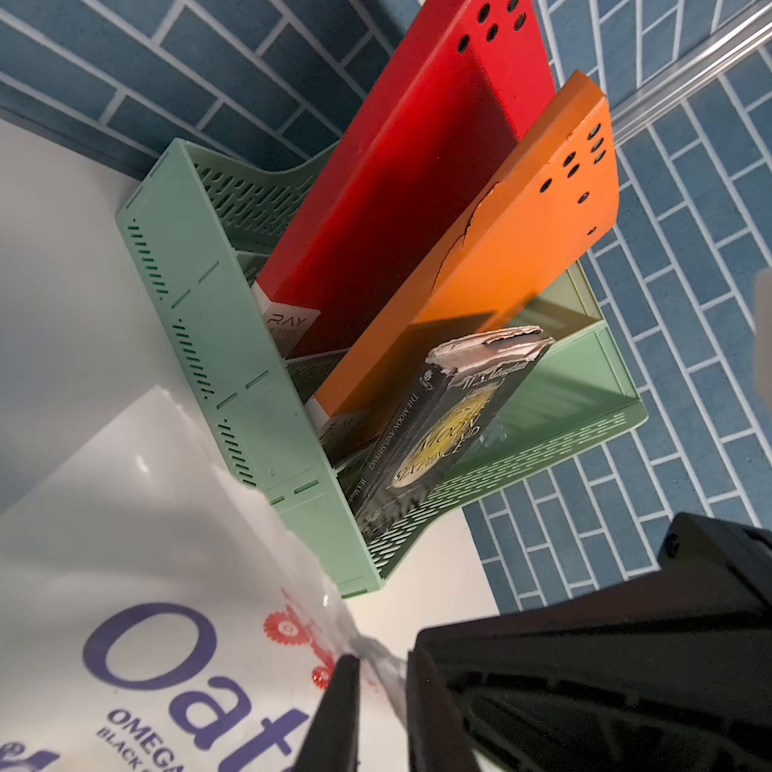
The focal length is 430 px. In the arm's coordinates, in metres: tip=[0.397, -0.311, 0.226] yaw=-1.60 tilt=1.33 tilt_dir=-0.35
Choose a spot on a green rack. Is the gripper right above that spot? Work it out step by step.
Green rack: pixel (206, 210)
Spot straight below the gripper: (383, 659)
Gap right in the image: about -0.048 m
Gap up in the image: about 0.264 m
Image right, in the arm's axes = (cos(yaw), sin(yaw)) = (cos(-1.60), sin(-1.60)) = (-0.029, -1.000)
Image up, in the arm's axes = (-sin(yaw), cos(yaw)) = (1.000, -0.029)
Move = gap right * image right + gap up * image up = -0.048 * (-0.029, -1.000) + 0.264 * (1.000, -0.029) = (0.265, 0.040) m
Target = tip + move = (0.397, -0.311) + (0.265, 0.040) = (0.662, -0.271) m
Distance to move = sqrt(0.265^2 + 0.040^2) = 0.268 m
Lined up (within 0.02 m)? 0.268 >= 0.02, so no
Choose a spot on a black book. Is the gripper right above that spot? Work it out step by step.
Black book: pixel (472, 374)
Spot straight below the gripper: (383, 659)
Gap right in the image: about 0.090 m
Gap up in the image: about 0.158 m
Image right, in the arm's axes = (cos(yaw), sin(yaw)) = (cos(-1.60), sin(-1.60)) = (-0.029, -1.000)
Image up, in the arm's axes = (-sin(yaw), cos(yaw)) = (1.000, -0.029)
Move = gap right * image right + gap up * image up = 0.090 * (-0.029, -1.000) + 0.158 * (1.000, -0.029) = (0.155, -0.095) m
Target = tip + move = (0.397, -0.311) + (0.155, -0.095) = (0.552, -0.406) m
Distance to move = sqrt(0.155^2 + (-0.095)^2) = 0.182 m
Lined up (within 0.02 m)? 0.182 >= 0.02, so no
